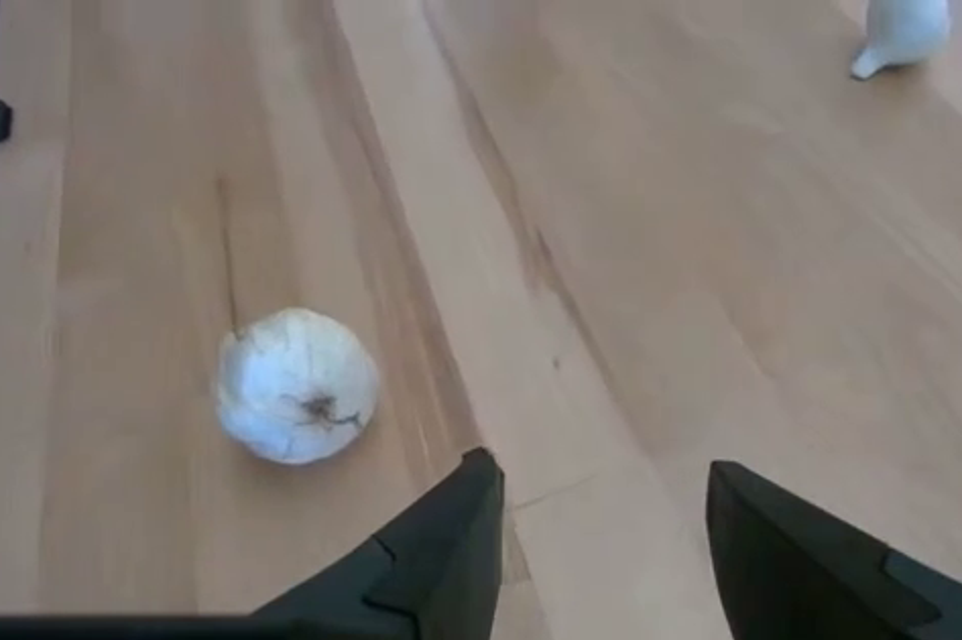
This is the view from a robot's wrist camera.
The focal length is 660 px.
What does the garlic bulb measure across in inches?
Roughly 2 in.

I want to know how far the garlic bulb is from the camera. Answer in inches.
Roughly 7 in.

